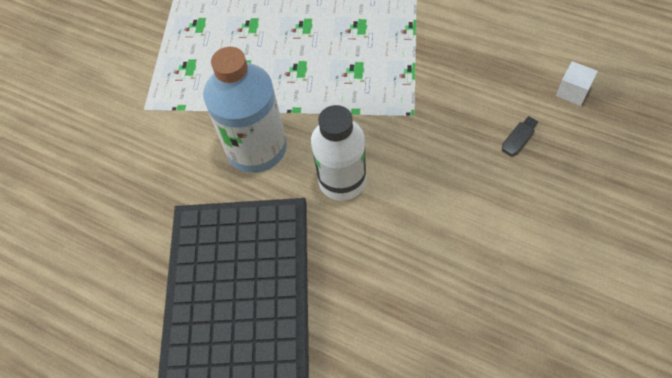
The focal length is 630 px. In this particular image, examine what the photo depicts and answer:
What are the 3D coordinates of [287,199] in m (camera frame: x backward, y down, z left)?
(-0.620, 0.010, 0.047)

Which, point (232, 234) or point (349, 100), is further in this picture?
point (349, 100)

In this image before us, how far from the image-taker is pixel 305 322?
1.835 feet

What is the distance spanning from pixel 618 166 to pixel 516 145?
3.97 inches

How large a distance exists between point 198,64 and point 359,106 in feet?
0.643

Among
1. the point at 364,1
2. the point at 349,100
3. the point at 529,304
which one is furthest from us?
the point at 364,1

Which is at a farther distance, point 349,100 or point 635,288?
point 349,100

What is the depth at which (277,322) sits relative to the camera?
1.838 feet

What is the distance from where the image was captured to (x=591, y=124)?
25.72 inches

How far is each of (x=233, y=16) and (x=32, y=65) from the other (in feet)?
0.793

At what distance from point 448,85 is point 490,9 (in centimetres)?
12.3

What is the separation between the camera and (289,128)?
0.676 metres

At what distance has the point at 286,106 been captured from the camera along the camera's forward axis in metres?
0.690

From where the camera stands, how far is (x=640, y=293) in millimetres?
565

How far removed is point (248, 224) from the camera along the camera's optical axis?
0.609 meters

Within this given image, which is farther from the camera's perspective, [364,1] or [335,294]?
[364,1]

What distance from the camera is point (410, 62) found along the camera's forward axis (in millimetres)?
707

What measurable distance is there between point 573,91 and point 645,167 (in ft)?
0.340

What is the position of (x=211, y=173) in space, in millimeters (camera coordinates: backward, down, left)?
(-655, -16, 128)

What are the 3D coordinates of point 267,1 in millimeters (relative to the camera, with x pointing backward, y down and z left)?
(-767, -227, 83)

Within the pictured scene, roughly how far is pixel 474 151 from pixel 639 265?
0.187 m

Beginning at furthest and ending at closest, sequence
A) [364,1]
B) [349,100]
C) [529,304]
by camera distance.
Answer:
1. [364,1]
2. [349,100]
3. [529,304]

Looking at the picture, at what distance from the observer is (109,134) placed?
0.688m
